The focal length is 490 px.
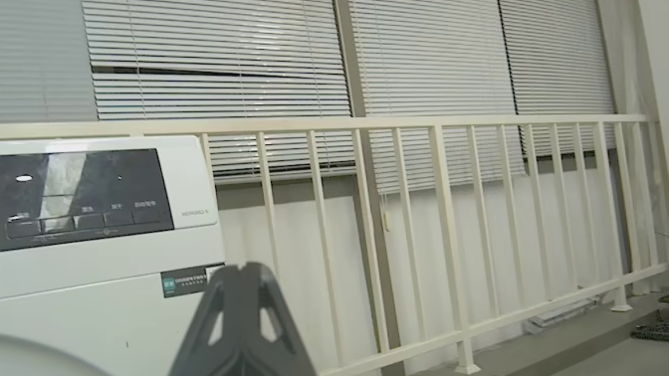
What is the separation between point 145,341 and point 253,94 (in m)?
1.215

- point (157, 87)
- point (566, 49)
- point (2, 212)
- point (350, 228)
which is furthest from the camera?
point (566, 49)

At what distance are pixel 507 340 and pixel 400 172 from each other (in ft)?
2.744

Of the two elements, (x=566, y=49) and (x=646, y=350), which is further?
(x=566, y=49)

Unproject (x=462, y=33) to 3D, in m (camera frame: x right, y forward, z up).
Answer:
(0.534, 2.182, 0.652)

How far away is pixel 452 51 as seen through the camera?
83.81 inches

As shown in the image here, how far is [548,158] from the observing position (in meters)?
2.185

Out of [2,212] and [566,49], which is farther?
[566,49]

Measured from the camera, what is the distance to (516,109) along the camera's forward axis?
2.322 meters

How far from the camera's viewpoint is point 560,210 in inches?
85.58

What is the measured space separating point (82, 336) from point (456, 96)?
6.325 feet

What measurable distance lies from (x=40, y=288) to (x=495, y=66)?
7.290 feet

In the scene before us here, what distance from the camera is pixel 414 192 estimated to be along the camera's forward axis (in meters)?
1.763

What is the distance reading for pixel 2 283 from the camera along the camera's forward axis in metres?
0.340

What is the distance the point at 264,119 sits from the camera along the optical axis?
1393 millimetres

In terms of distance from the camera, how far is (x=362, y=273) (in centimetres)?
166.0

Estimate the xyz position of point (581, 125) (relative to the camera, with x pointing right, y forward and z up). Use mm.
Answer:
(1056, 2292, 266)
